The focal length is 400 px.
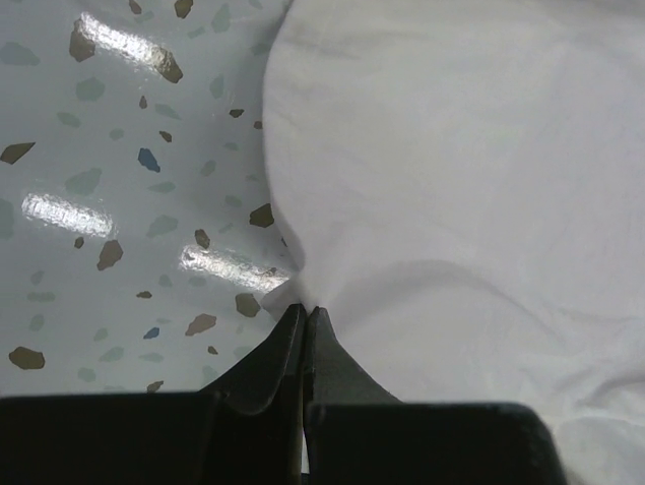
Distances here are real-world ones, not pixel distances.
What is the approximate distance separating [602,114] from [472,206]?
0.533 ft

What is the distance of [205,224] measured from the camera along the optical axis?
10.18 inches

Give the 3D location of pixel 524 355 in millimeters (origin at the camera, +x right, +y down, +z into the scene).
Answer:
(203, 113, 390)

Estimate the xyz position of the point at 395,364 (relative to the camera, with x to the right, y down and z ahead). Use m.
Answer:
(0.063, 0.105, 0.338)

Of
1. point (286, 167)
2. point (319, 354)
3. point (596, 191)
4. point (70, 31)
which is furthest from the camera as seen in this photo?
point (596, 191)

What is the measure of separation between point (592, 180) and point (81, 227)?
1.417 feet

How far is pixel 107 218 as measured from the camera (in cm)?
23.7

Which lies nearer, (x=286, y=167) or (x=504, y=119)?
(x=286, y=167)

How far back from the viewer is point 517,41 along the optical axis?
0.308m

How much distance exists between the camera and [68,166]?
224 mm

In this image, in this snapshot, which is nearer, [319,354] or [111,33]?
[319,354]

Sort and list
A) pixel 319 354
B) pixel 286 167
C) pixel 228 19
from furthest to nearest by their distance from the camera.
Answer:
pixel 286 167 → pixel 228 19 → pixel 319 354

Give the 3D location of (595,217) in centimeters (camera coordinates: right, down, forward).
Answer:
(27.6, -2.6, 39.1)

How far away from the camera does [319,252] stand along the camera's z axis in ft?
0.948

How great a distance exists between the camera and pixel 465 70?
0.298 m

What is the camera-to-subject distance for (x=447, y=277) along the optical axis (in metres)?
0.335

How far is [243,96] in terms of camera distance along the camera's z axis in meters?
0.247

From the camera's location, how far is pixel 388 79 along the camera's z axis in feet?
0.914

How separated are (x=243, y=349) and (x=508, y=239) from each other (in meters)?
0.249

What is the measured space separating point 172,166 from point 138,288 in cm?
8.1

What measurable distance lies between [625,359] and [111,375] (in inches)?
21.14

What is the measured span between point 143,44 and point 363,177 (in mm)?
160

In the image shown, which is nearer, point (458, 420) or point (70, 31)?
point (458, 420)
